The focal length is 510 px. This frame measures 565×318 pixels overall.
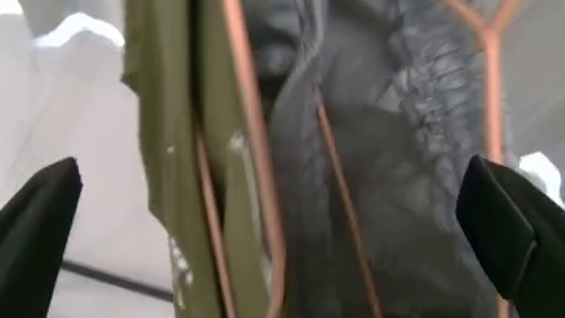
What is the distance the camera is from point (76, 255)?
1.101m

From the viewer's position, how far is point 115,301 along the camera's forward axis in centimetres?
107.6

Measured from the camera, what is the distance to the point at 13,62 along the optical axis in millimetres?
1296

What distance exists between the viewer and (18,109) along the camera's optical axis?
1.242 meters

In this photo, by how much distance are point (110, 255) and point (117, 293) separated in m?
0.089

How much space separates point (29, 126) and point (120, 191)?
0.967 ft

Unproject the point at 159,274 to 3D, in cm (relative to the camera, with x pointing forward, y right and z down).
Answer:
(111.2, -27.5, 25.9)

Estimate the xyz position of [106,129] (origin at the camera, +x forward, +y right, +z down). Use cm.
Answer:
(125.5, -44.5, -7.5)

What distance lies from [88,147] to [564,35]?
3.389 feet

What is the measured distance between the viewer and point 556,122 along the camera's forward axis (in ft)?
3.830

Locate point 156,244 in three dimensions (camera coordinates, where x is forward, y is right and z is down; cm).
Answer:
(114.5, -29.0, 19.7)

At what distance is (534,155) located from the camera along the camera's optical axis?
134.5 cm

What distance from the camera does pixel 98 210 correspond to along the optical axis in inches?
45.71

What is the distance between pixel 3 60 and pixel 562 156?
1424mm

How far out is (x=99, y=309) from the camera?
1.064m

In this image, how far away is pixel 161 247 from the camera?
114.5 cm
